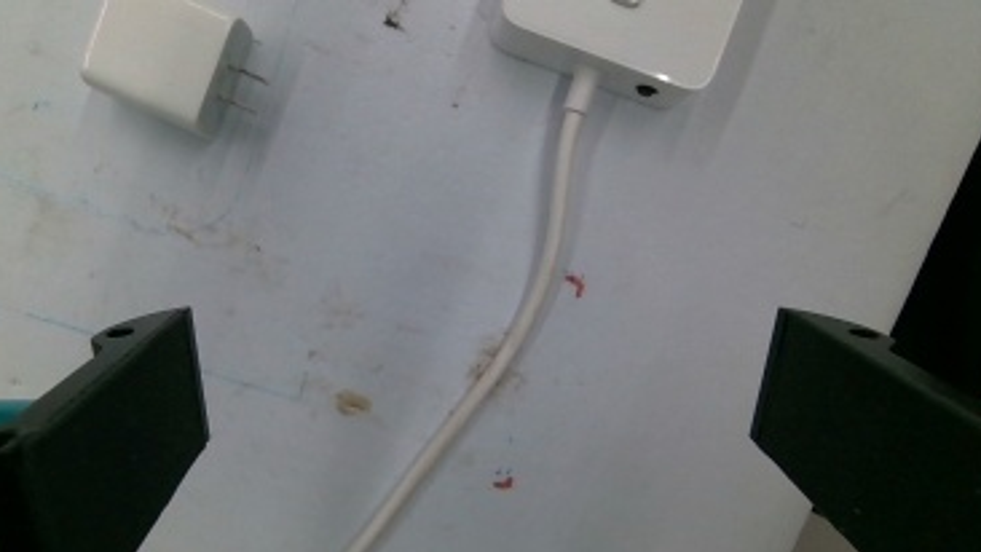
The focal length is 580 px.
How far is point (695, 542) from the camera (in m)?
0.279
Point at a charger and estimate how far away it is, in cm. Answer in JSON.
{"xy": [167, 49], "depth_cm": 21.9}
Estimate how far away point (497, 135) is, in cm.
25.0
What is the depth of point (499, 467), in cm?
27.1
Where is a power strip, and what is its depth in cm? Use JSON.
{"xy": [649, 41], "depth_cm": 21.8}
